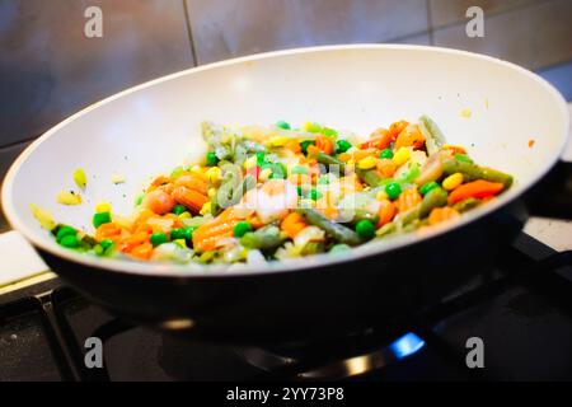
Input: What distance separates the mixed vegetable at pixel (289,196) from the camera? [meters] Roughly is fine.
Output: 0.47 meters from the camera.
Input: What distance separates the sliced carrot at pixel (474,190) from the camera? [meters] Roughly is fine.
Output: 0.45 meters from the camera.
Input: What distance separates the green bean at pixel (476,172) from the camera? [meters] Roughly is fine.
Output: 0.46 meters from the camera.
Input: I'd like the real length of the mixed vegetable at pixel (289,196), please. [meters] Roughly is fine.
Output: About 0.24 meters.
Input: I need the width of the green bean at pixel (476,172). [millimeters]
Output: Around 7 millimeters, I'd say.
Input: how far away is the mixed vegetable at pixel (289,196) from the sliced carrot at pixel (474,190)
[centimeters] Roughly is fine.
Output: Somewhere around 9 centimeters.
